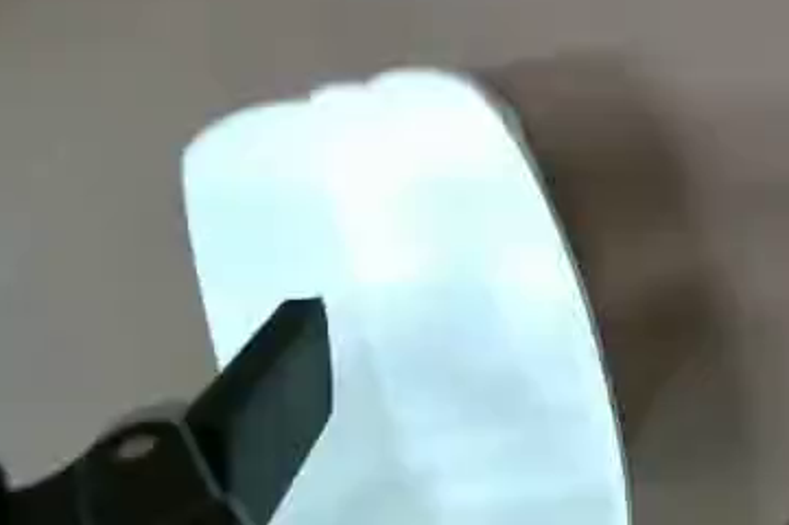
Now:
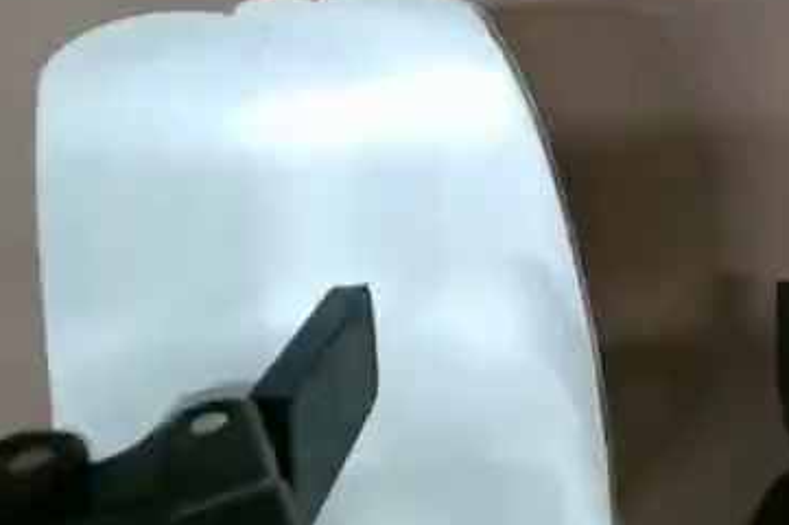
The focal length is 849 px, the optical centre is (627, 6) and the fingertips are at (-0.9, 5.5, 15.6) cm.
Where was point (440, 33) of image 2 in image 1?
[456, 105]
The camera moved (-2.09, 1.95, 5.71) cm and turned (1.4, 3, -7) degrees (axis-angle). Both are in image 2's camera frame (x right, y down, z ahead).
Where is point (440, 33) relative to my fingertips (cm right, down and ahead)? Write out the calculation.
Match in image 1: (456, 105)
Lens distortion: small
Without the rotation = (456, 105) rotated by (-1.4, -3, 7) degrees = (396, 103)
Shift in y = 103 - 33 = 70 px
Pixels from centre = 103 - 6 = 97 px
Depth = (focal length * move down - pixels from centre * move ahead) / shift = (849 * 1.95 - 97 * 5.71) / 70 = (1655.55 - 553.87) / 70 = 1101.68 / 70 = 15.7 cm
Right of the camera = (x - centre x) * depth / focal length = (440 - 627) * 15.7 / 849 = -3.5 cm
Down from the camera = (y - centre y) * depth / focal length = (33 - 6) * 15.7 / 849 = 0.5 cm
Offset = (right, down, depth) - fingertips = (-3.5, 0.5, 15.7) - (-0.9, 5.5, 15.6) = (-2.6, -5.0, 0.1) cm
Between the fingers? no
